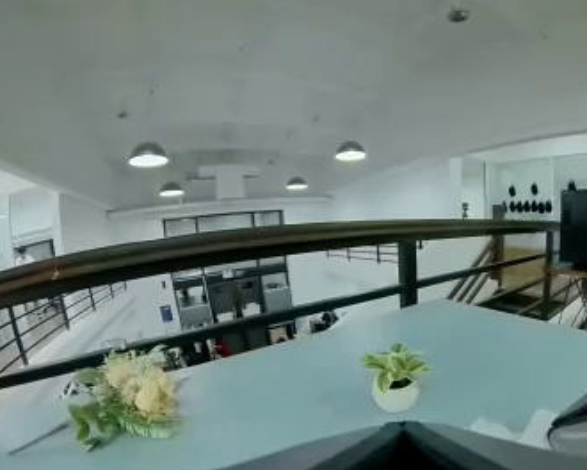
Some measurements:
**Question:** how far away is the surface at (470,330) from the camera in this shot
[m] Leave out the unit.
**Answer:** 0.48

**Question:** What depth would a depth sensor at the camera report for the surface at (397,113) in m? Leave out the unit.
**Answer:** 4.52

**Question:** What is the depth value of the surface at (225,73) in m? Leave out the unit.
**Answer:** 3.95

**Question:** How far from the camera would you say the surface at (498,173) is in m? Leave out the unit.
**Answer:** 4.34

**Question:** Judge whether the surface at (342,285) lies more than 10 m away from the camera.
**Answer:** No.

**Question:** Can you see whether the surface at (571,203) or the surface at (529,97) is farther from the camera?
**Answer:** surface at (529,97)

